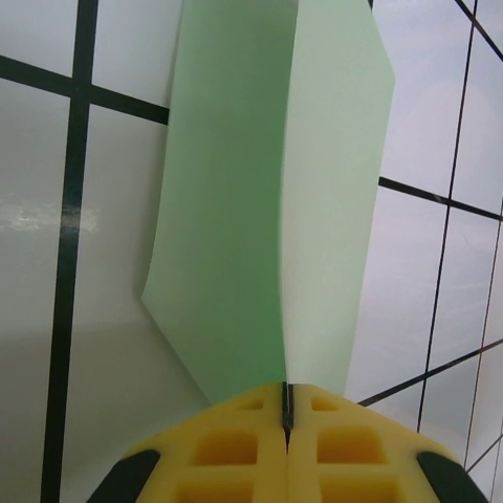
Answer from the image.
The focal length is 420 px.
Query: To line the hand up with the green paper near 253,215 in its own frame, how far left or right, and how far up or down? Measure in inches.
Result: Go 0.4 in left and 1.1 in up.
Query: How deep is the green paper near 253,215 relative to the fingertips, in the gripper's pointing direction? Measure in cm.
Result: Around 4.7 cm to go.
